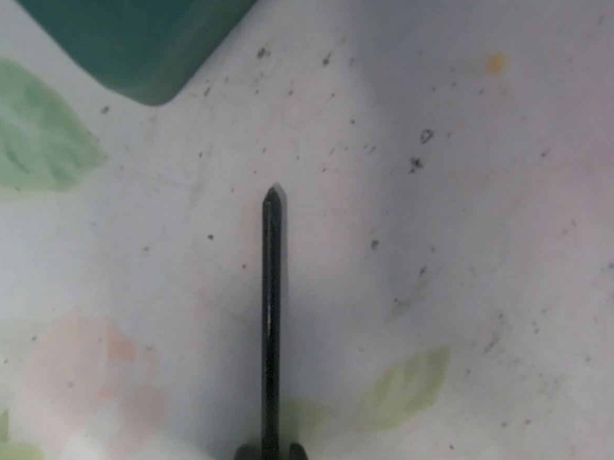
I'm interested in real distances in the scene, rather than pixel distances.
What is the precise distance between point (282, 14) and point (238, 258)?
51 millimetres

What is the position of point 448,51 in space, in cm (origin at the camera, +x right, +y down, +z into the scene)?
(3.1, -3.7, 8.4)

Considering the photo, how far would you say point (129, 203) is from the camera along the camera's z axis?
0.076 m

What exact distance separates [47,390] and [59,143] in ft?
0.186

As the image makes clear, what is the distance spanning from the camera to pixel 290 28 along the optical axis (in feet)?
0.252

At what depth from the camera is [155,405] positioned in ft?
0.279

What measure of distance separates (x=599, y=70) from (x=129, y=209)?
112 mm

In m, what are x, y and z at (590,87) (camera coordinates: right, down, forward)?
(0.065, -0.031, 0.091)

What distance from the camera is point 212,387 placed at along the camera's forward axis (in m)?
0.087

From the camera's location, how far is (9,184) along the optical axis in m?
0.071

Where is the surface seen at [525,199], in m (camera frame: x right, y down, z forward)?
(0.053, -0.007, 0.093)

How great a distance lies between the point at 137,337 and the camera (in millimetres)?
81

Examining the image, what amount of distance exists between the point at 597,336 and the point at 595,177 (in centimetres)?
4.1

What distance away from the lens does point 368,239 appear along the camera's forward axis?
88mm

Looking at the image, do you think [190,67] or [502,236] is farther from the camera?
[502,236]

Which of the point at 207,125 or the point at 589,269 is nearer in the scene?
the point at 207,125

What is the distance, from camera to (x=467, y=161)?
0.089 metres

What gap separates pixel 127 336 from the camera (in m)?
0.081

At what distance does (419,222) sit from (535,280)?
36 mm

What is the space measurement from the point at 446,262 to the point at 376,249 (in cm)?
1.9
